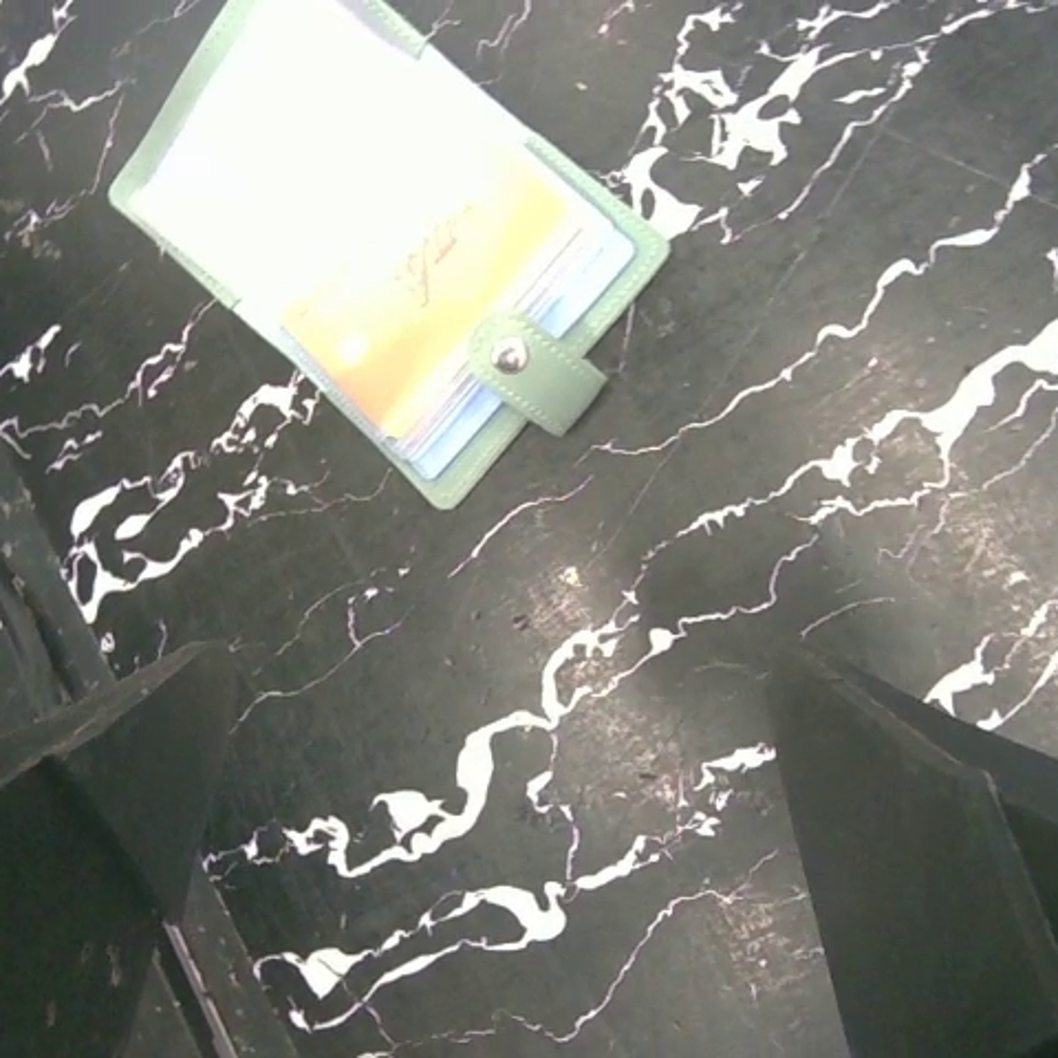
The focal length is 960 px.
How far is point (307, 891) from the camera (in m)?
0.312
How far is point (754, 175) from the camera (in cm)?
26.9
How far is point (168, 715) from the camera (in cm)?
12.1
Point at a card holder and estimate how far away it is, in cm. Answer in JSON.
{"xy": [525, 362], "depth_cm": 25.7}
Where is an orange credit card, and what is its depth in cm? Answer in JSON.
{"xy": [382, 325], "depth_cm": 29.1}
